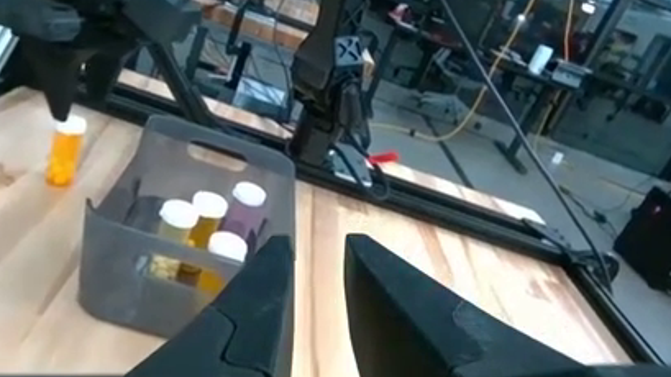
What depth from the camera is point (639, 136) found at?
192.74 inches

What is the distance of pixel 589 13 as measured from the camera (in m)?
4.589

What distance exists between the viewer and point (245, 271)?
0.085m

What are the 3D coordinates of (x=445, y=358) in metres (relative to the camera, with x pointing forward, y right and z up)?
(0.064, 0.013, -0.020)

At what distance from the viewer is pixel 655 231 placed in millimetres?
3451

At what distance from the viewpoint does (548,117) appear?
4756 mm

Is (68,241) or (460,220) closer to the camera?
(68,241)

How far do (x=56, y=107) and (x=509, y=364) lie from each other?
1.376ft

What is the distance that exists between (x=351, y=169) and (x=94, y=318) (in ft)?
1.322

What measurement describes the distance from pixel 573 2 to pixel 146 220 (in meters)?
4.834

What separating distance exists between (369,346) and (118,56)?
1.335 ft

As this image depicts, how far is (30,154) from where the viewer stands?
1.572ft

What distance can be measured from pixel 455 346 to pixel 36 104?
633 millimetres

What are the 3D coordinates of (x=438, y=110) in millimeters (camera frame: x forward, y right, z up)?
(4966, 925, 712)

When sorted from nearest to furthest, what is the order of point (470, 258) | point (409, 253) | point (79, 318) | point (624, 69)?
point (79, 318), point (409, 253), point (470, 258), point (624, 69)

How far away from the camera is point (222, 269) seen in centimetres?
32.9

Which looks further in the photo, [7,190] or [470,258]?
[470,258]

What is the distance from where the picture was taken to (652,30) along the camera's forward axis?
15.170ft

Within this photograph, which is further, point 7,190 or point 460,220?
point 460,220

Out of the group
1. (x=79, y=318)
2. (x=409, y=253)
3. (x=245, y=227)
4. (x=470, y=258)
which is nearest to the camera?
(x=79, y=318)

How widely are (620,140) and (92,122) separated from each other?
16.924 ft

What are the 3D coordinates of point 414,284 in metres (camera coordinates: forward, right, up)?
(0.084, 0.012, -0.015)

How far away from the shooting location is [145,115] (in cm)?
63.0
